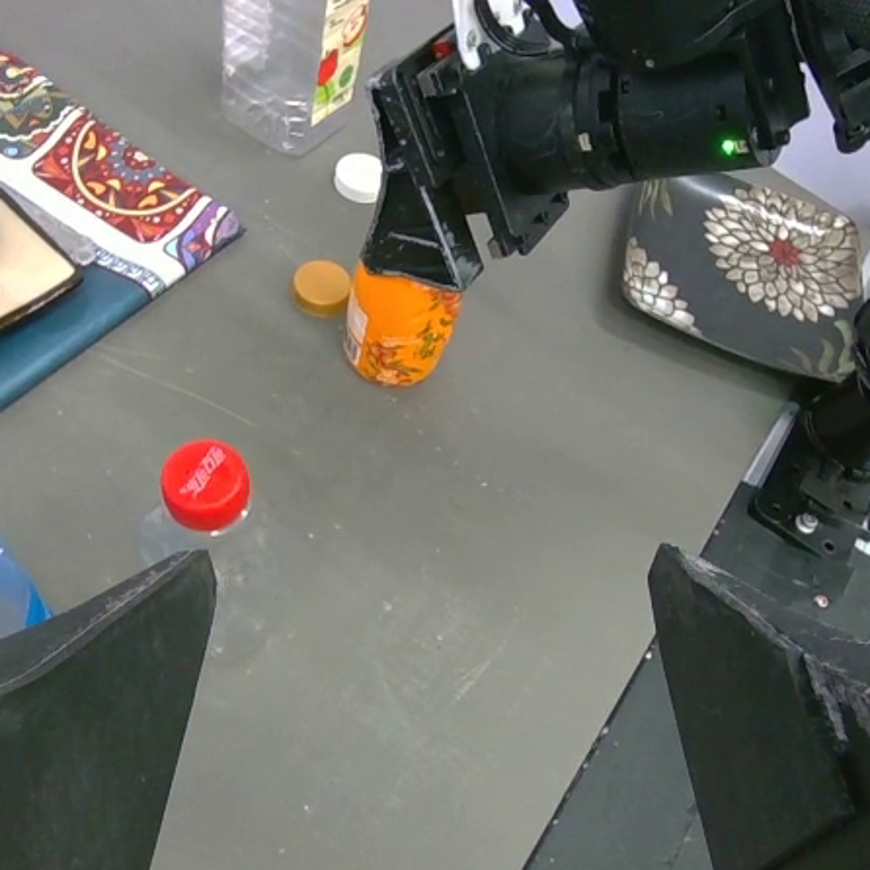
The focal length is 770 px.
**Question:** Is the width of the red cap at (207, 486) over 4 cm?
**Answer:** No

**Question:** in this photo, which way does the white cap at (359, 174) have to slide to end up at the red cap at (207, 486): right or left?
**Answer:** Left

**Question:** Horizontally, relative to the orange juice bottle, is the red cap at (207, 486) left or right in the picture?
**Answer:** Left

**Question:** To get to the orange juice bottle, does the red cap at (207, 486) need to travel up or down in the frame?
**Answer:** Up

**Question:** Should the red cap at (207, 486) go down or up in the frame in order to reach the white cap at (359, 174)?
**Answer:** Up

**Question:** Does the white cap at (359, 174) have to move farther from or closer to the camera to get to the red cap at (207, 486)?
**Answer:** Closer

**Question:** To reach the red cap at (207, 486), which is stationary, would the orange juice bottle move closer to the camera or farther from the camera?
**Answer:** Closer

